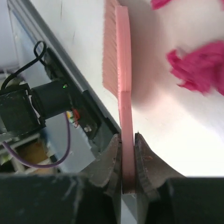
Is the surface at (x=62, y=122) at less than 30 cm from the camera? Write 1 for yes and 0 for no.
0
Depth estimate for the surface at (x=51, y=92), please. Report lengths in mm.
about 379 mm
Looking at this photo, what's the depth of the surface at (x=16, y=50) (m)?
about 0.649 m
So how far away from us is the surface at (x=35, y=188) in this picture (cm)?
about 3.3 cm
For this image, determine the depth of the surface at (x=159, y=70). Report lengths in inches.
about 7.6 in
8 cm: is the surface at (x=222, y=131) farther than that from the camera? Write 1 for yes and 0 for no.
1
